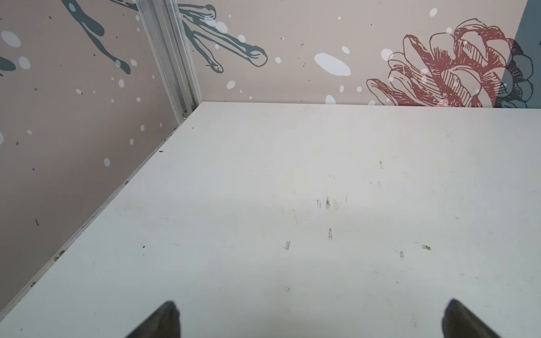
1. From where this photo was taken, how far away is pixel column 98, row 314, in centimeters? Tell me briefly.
22.3 cm or so.
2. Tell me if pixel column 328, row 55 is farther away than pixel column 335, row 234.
yes
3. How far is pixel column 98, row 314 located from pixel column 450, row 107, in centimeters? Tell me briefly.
Just about 48.3 cm.
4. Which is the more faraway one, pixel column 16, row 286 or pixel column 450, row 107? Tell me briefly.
pixel column 450, row 107
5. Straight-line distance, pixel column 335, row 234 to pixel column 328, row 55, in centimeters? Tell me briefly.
Looks like 30.7 cm.
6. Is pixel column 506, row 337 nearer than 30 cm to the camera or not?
yes
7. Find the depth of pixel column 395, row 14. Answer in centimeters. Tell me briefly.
37.7 cm or so.
